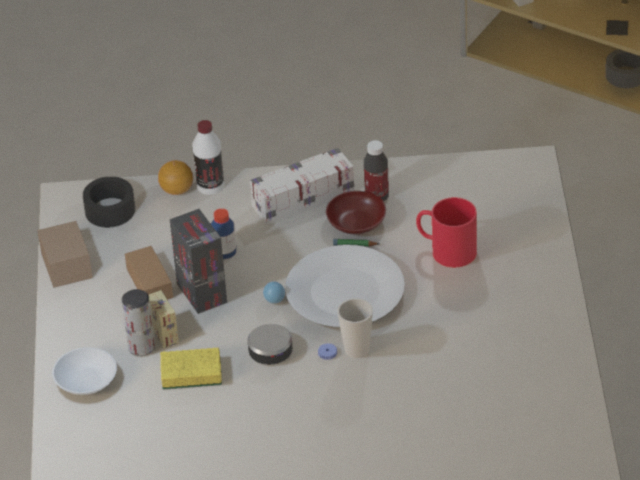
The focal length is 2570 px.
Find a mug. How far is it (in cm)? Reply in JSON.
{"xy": [452, 231], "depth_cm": 498.0}
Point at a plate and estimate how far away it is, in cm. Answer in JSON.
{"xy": [343, 282], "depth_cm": 502.2}
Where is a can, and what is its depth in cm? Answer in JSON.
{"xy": [138, 322], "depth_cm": 483.6}
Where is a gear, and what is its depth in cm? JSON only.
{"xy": [327, 351], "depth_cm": 487.4}
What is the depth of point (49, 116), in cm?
680.5
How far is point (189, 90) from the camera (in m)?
6.859
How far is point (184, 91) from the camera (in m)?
6.857
